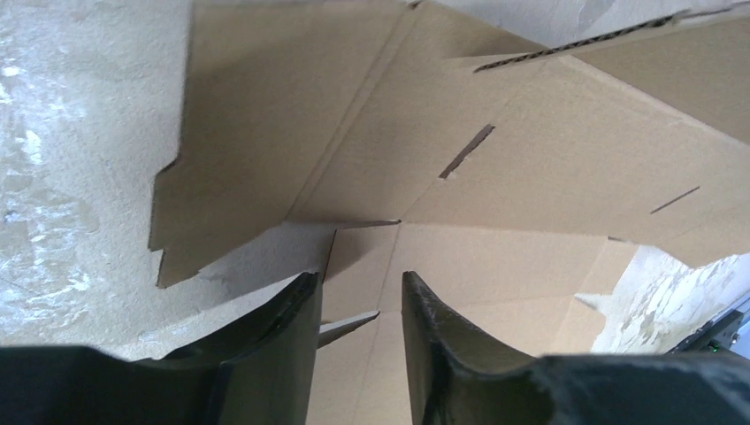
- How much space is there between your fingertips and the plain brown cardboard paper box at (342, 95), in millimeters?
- 71mm.
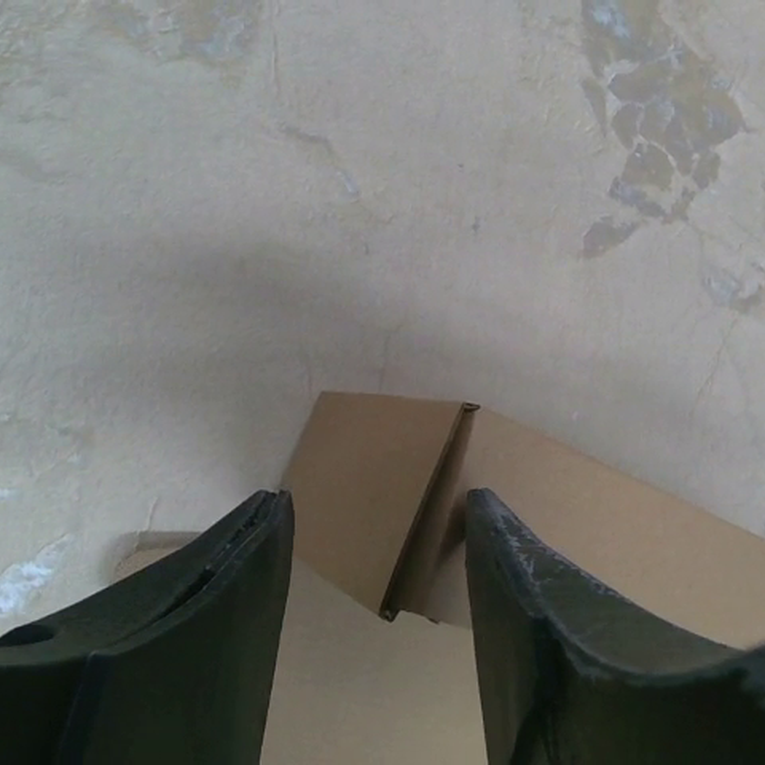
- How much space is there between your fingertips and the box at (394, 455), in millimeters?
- 26mm.
